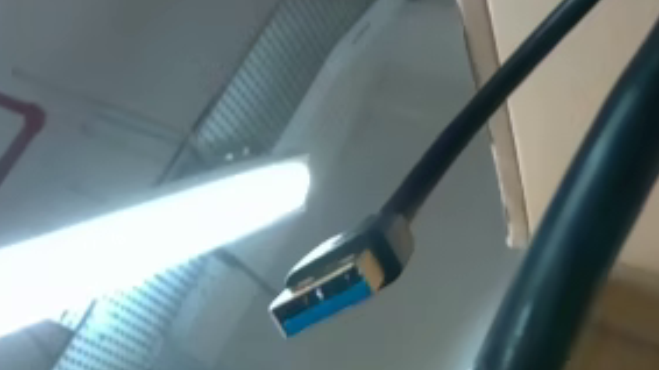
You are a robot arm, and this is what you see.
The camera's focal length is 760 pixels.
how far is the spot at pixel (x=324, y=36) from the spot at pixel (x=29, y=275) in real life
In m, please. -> 1.38 metres
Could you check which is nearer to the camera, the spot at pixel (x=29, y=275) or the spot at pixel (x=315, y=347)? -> the spot at pixel (x=29, y=275)
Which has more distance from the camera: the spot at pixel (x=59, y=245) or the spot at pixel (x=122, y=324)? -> the spot at pixel (x=122, y=324)
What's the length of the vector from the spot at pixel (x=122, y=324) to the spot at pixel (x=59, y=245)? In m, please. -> 0.52 metres
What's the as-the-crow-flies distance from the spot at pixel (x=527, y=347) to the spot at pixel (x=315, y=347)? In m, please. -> 2.65 metres
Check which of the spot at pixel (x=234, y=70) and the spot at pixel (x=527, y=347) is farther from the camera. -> the spot at pixel (x=234, y=70)
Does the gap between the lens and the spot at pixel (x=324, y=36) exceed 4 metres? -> no
